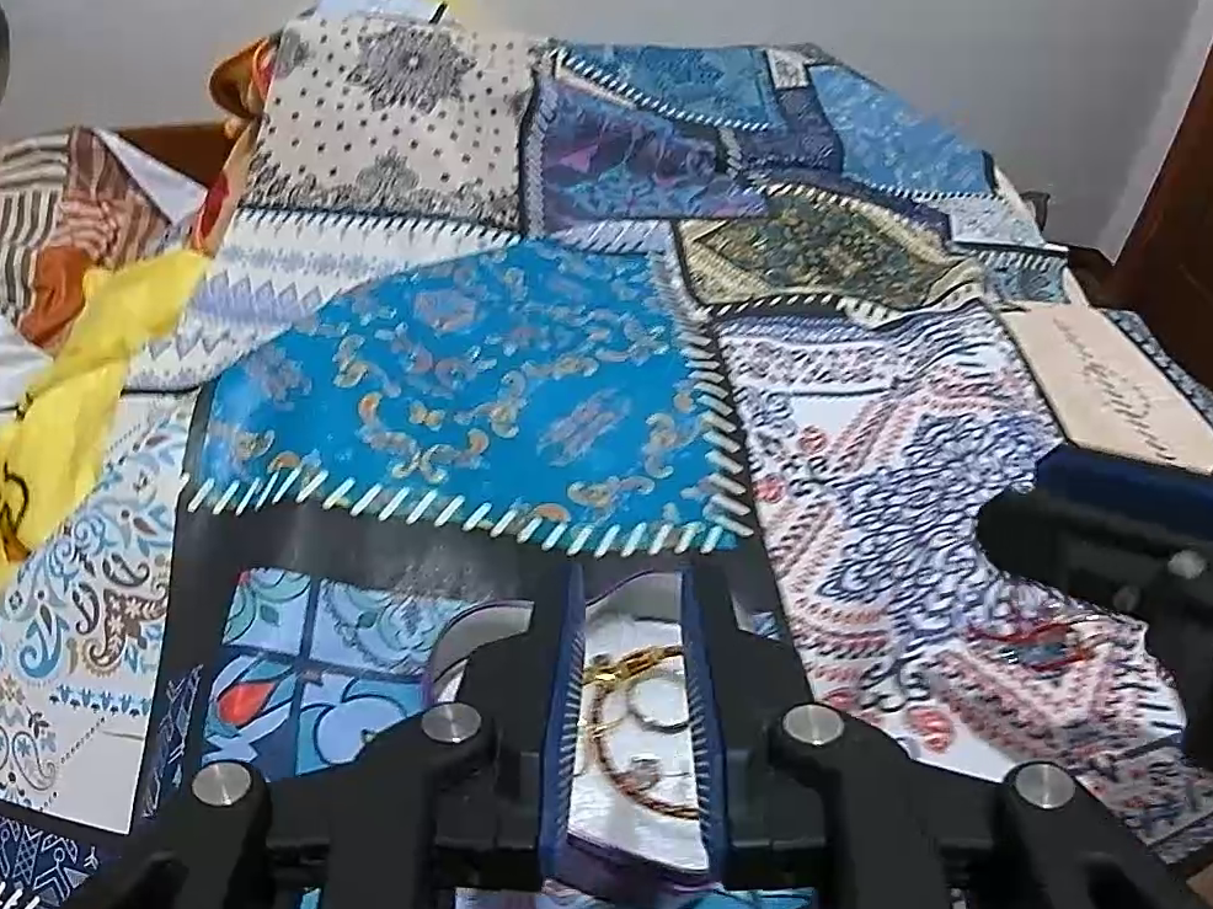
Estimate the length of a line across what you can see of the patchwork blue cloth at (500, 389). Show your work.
True size ≈ 20.8 cm
Edges: (243, 360), (728, 415)
Size in pixels = √((728 − 243)² + (415 − 360)²) = 488 px
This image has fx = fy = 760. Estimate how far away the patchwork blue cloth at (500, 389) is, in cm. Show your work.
Depth = focal length × true size ÷ size in pixels = 760 × 20.8 ÷ 488 = 32.4 cm
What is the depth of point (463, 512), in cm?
26.2
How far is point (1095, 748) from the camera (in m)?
0.18
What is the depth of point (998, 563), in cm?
13.3
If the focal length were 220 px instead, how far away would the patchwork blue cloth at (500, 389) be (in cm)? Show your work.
Depth = focal length × true size ÷ size in pixels = 220 × 20.8 ÷ 488 = 9.4 cm
